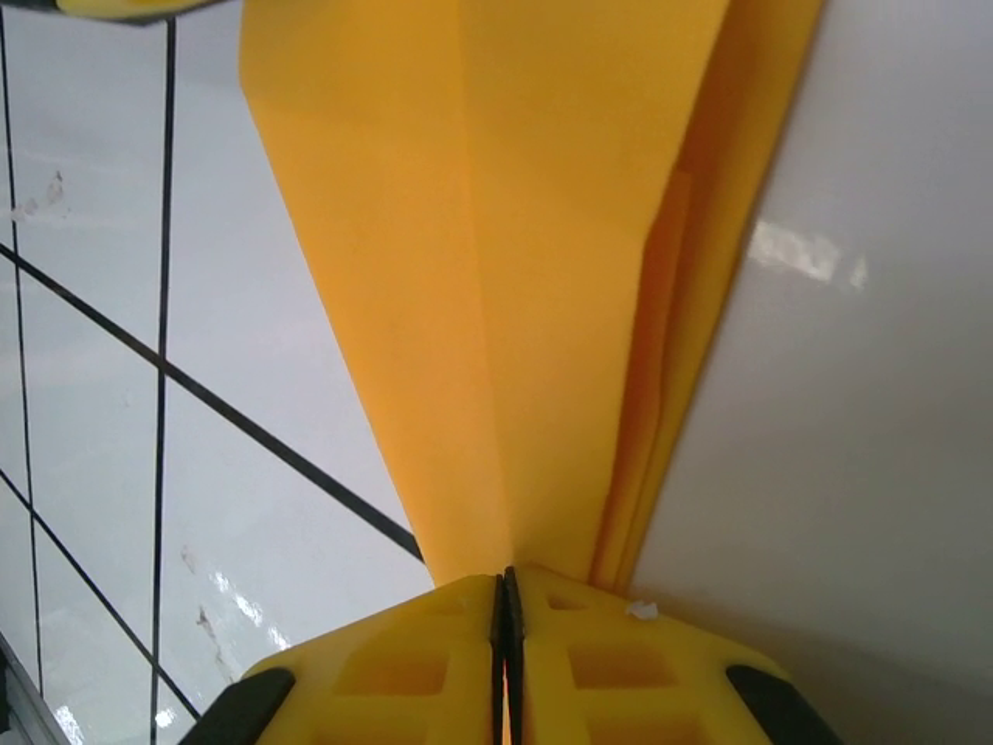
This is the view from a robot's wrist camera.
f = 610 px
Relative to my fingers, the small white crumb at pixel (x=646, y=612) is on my right.
